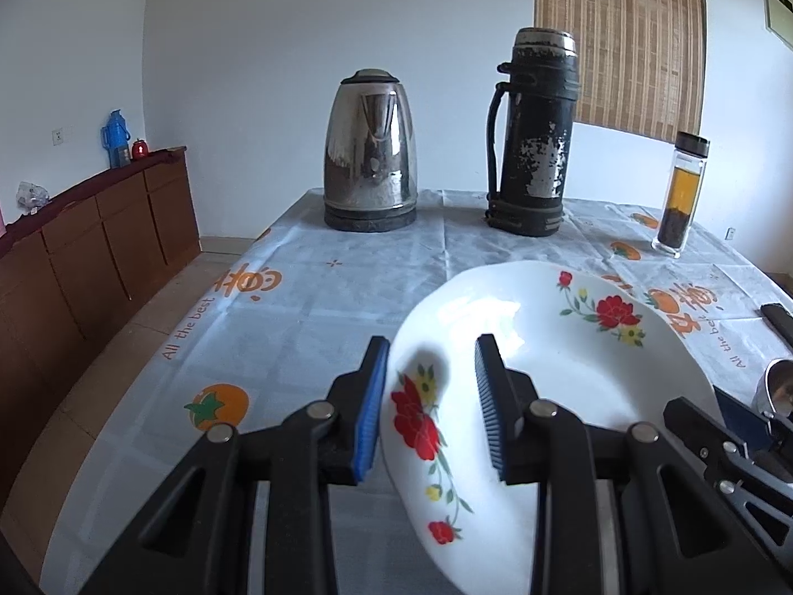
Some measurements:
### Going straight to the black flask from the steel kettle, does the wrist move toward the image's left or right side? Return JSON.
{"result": "right"}

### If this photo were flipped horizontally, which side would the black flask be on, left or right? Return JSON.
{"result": "left"}

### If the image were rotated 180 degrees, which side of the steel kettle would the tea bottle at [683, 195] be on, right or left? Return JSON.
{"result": "left"}

